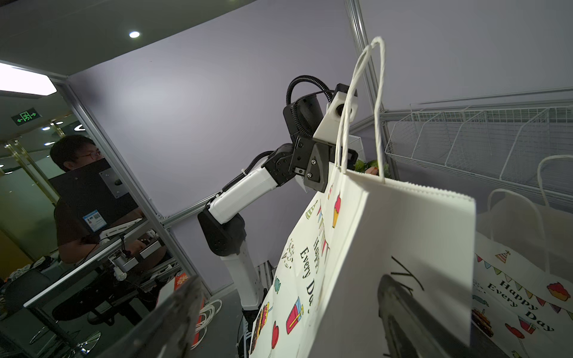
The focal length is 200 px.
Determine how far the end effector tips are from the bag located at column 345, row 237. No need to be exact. 4cm
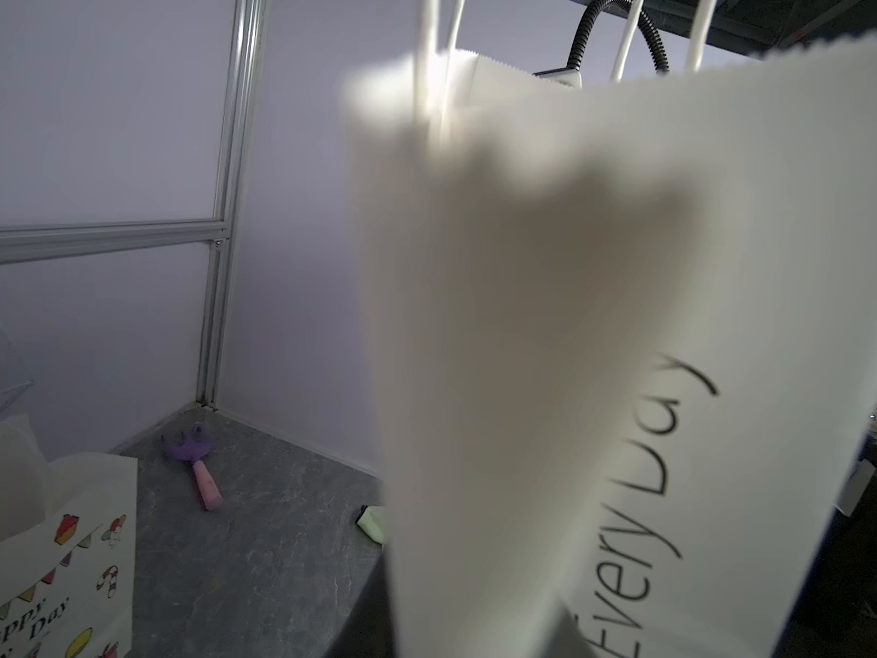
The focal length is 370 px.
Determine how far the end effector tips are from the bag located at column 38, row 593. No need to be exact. 44cm
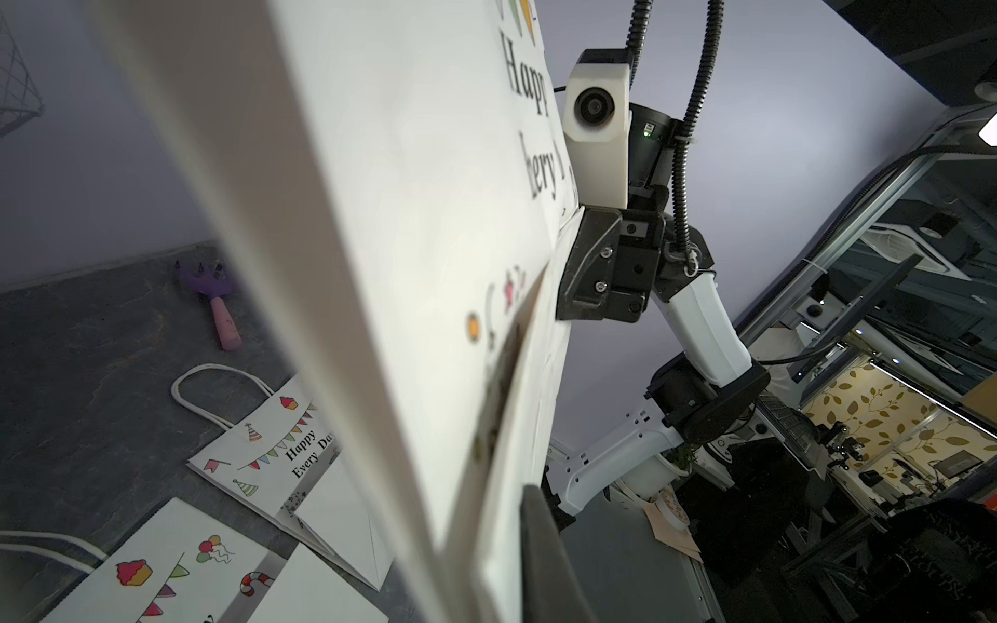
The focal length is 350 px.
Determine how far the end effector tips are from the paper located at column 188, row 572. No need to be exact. 45cm
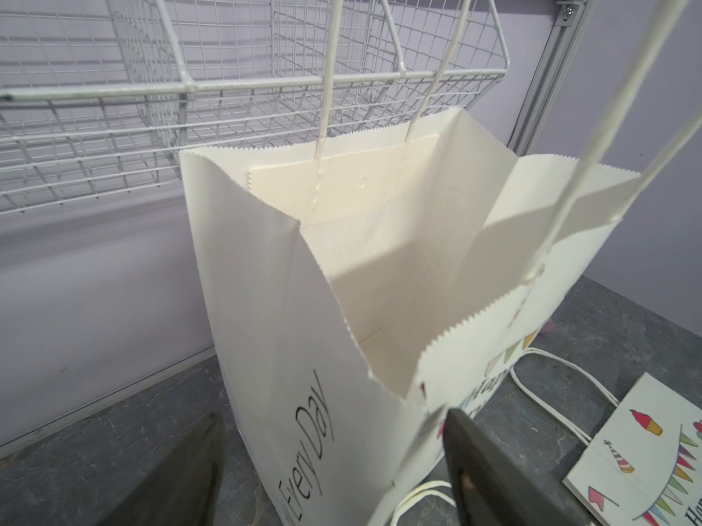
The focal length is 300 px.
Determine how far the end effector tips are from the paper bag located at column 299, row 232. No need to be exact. 6cm
